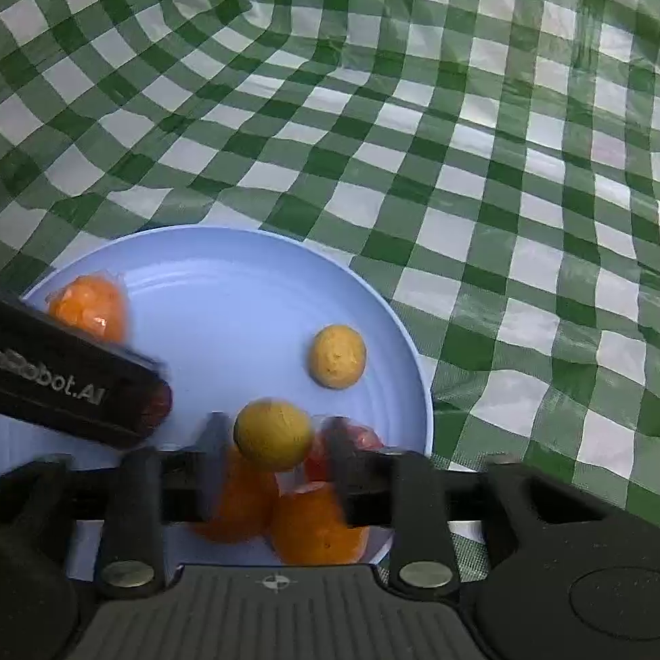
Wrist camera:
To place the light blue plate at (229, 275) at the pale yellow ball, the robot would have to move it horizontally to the right in the image.
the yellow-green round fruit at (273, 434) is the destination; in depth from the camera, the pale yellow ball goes closer
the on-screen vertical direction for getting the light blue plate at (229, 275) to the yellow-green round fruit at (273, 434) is down
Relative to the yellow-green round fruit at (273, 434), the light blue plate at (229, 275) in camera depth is farther.
